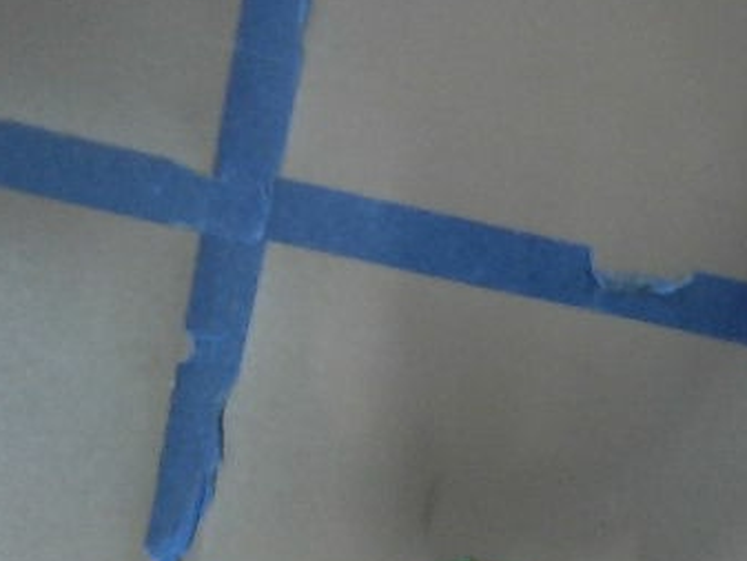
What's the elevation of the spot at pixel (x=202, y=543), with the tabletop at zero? around 0.000 meters
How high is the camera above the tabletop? around 0.152 meters
